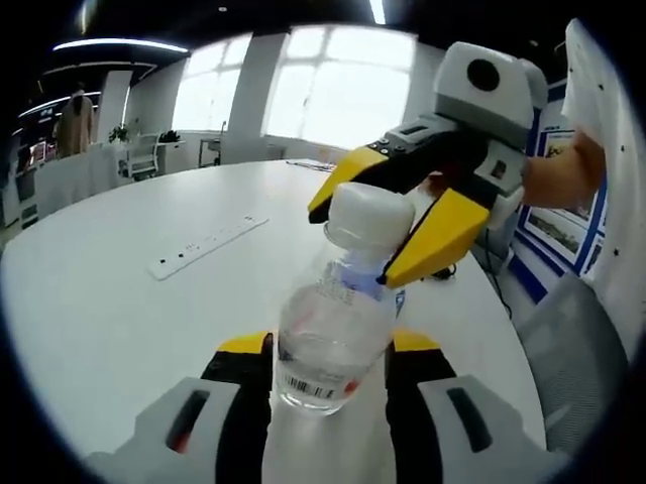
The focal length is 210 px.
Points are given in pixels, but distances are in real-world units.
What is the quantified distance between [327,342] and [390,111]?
8.484 ft

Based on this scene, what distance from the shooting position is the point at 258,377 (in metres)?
0.065

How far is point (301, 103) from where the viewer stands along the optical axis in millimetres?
2309

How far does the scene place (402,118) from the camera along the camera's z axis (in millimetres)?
2010

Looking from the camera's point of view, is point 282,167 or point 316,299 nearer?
point 316,299

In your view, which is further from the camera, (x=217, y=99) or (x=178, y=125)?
(x=178, y=125)

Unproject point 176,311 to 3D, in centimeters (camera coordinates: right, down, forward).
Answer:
(-17.7, 8.2, 18.9)

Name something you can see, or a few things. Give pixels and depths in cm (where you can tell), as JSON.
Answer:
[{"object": "bottle", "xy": [333, 338], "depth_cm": 8.0}, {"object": "power strip", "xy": [207, 245], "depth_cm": 32.3}, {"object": "worktop", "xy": [121, 303]}]

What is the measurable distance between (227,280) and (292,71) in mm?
3010

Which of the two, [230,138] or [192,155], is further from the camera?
[192,155]

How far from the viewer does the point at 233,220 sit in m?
0.431

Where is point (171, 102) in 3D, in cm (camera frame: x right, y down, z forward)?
(-328.9, -287.0, 277.7)

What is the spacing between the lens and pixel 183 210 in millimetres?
418

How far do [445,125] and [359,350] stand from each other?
5.81 inches

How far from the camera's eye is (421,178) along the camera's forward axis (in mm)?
125

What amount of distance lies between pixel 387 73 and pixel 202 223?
260.8cm

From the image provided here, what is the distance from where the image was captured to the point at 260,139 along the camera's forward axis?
1604mm

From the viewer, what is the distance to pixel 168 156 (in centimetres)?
223.6
